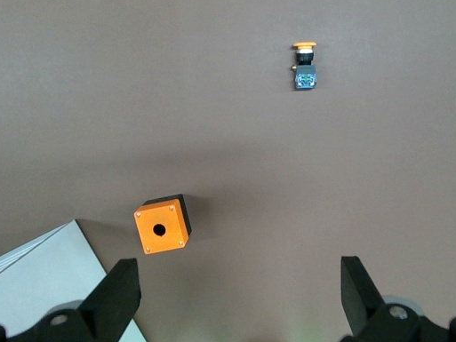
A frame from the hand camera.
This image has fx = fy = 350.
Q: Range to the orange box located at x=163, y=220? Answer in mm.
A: 578 mm.
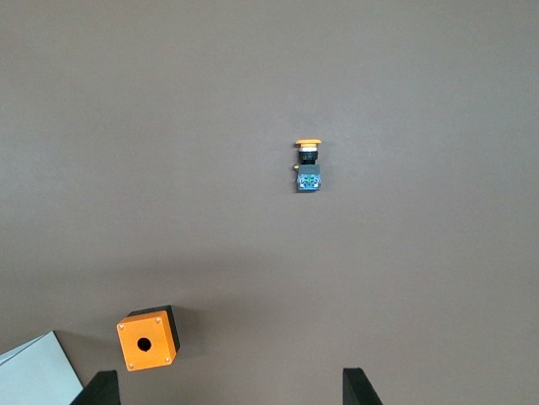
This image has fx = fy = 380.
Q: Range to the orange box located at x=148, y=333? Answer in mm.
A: 578 mm.
